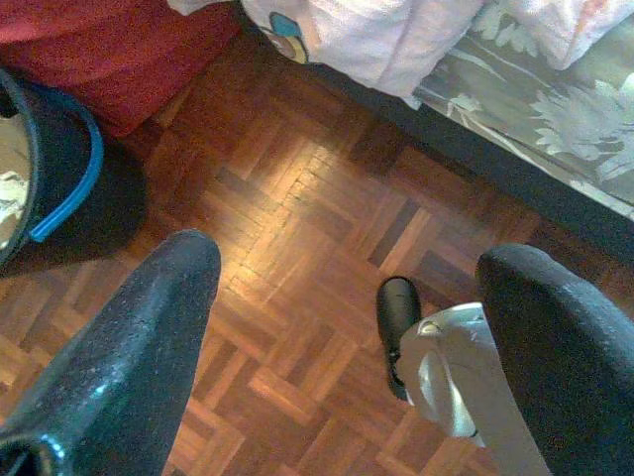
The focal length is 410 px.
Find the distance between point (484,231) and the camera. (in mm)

Somewhere near 646 mm.

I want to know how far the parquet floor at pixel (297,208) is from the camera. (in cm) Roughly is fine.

It's 68 cm away.

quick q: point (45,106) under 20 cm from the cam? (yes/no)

no

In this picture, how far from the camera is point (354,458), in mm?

I'd say 676 mm.

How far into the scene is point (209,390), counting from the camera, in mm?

Its depth is about 707 mm.

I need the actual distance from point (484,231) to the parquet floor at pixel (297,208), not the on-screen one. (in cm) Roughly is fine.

The distance is about 31 cm.

